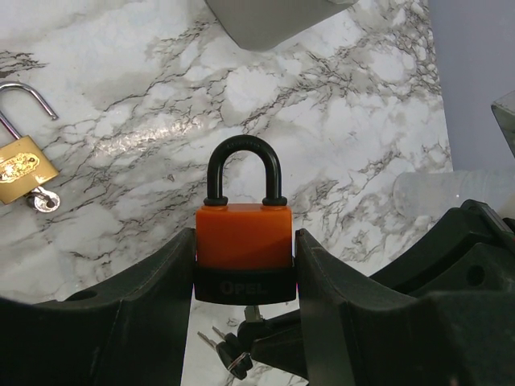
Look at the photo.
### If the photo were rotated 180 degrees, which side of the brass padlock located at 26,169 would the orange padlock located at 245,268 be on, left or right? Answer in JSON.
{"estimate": "left"}

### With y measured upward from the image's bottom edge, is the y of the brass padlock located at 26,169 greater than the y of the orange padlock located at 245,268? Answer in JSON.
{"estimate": "yes"}

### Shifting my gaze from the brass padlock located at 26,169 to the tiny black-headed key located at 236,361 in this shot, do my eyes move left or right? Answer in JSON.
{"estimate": "right"}

